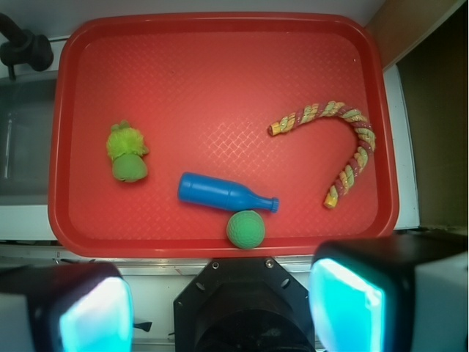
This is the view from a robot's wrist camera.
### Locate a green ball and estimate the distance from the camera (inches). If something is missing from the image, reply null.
[245, 229], 9.6 inches

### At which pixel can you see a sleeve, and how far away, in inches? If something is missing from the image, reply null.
null

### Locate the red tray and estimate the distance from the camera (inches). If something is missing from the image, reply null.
[220, 73], 11.4 inches

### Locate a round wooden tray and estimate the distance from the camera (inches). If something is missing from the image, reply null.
null

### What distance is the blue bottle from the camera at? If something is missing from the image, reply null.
approximately 9.8 inches

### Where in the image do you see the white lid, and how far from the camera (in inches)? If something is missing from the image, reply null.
null

